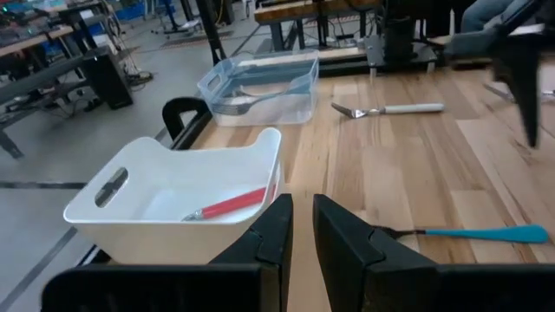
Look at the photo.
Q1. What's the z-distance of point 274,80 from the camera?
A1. Judging by eye, point 274,80 is 24.8 in from the camera.

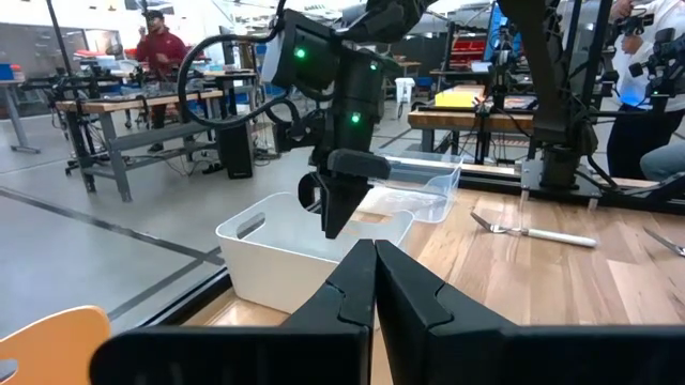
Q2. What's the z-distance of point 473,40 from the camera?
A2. Judging by eye, point 473,40 is 121.7 in from the camera.

